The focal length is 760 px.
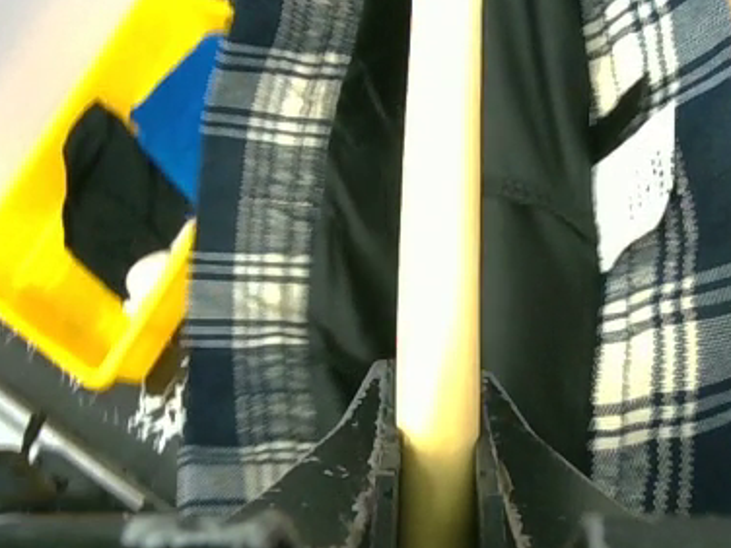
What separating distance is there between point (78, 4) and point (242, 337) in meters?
0.763

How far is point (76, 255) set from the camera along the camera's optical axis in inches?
31.60

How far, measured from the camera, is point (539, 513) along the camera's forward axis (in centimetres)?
7.4

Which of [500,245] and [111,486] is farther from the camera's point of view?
[111,486]

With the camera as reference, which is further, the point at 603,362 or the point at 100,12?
the point at 100,12

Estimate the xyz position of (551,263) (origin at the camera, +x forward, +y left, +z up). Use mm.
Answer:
(184, -46, 3)

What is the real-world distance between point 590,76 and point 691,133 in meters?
0.034

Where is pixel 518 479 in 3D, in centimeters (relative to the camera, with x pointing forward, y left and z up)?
(8.6, -1.8, -2.4)

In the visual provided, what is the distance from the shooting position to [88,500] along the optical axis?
0.675m

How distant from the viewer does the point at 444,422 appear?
0.355 feet

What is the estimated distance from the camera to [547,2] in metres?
0.190

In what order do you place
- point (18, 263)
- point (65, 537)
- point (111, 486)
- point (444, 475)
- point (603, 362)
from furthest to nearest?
point (18, 263) → point (111, 486) → point (603, 362) → point (444, 475) → point (65, 537)

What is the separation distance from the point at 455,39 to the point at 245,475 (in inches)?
4.44

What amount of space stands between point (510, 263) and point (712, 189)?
0.049 meters

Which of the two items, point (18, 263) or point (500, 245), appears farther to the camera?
point (18, 263)

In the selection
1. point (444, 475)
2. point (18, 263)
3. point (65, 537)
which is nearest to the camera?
point (65, 537)

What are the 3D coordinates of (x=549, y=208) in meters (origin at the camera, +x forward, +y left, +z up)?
(0.186, -0.046, 0.016)

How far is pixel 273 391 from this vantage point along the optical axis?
0.613ft

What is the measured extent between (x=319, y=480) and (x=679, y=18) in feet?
0.458

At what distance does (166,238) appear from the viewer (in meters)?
0.764

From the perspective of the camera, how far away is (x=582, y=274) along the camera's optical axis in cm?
18.3

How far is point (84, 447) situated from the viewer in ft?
2.424

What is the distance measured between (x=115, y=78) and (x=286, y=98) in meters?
0.699
